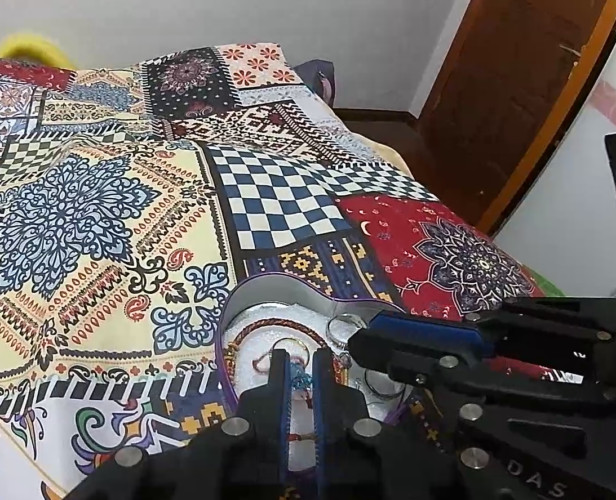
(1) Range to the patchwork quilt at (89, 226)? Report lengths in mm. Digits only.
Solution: 188
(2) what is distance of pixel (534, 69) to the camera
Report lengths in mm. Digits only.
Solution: 1206
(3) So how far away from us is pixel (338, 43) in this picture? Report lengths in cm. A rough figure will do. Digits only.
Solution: 143
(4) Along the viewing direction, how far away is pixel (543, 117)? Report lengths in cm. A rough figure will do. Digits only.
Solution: 123
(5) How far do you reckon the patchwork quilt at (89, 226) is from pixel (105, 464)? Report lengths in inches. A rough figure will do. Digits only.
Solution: 7
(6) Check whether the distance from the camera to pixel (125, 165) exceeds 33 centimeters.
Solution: No
